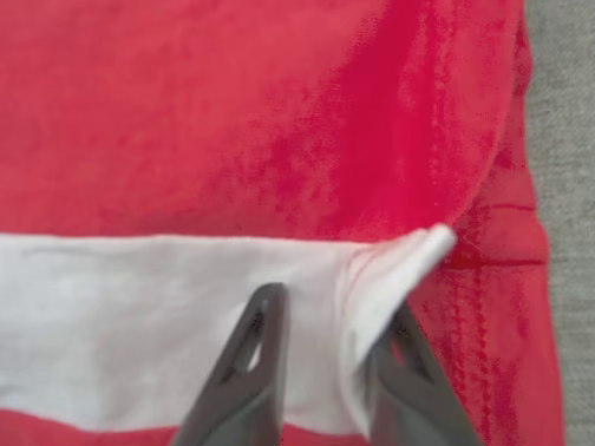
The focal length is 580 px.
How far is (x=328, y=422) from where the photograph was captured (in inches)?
3.97

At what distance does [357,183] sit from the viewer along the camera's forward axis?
0.106 metres

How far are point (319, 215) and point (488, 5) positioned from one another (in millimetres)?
46

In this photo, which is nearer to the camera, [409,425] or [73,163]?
[409,425]

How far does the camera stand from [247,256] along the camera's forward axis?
10.7 centimetres

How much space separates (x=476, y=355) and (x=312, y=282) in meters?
0.031

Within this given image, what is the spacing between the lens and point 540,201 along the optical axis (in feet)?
0.351

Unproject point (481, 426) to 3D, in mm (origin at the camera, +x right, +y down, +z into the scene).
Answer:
(31, 34, 95)

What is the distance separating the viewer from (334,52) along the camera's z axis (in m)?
0.106

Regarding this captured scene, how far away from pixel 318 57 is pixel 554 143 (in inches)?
1.86

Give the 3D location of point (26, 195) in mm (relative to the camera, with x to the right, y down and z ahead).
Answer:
(-55, -6, 119)

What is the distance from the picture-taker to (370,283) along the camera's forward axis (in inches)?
3.69

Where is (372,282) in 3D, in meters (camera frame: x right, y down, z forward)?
(0.012, 0.010, 0.093)

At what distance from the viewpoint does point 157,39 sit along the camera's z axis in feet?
0.392

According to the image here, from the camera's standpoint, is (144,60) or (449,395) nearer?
(449,395)

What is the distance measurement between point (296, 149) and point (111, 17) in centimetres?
5.2

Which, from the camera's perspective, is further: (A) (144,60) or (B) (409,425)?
(A) (144,60)

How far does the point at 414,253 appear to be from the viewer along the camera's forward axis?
93 mm

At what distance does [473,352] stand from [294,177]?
0.044 m

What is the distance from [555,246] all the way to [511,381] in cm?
2.6

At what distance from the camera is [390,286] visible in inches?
3.57
